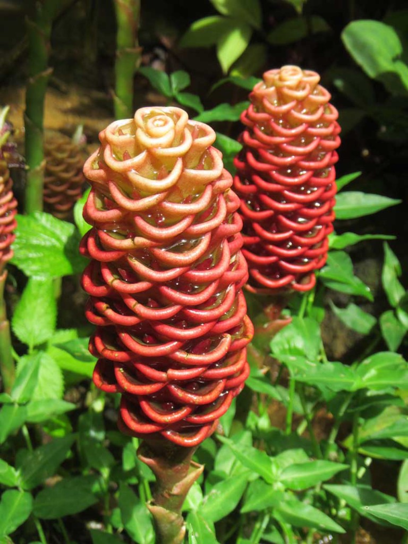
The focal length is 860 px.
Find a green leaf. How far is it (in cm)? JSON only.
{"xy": [47, 246], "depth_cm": 65.2}
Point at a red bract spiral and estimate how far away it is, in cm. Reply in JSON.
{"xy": [166, 275], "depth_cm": 43.1}
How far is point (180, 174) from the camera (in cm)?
42.5
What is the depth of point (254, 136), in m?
0.552
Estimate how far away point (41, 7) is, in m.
0.614
